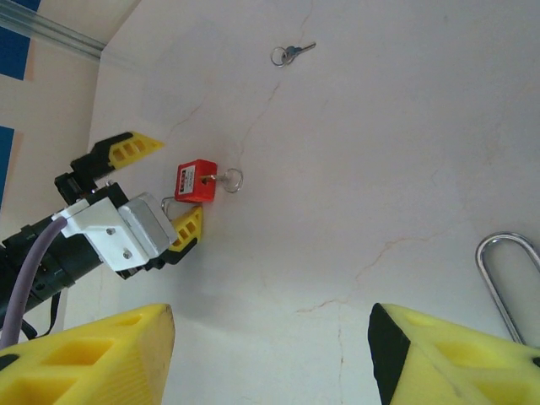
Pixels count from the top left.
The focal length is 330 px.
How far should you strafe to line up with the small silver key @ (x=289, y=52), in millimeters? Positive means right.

+14

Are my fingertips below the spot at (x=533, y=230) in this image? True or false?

True.

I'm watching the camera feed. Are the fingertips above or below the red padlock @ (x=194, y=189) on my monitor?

Below.

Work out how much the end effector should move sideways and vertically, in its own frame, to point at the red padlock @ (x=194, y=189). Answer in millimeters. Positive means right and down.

-74, +59

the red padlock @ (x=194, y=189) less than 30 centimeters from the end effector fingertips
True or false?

True.

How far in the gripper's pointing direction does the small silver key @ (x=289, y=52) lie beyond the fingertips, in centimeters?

23.2

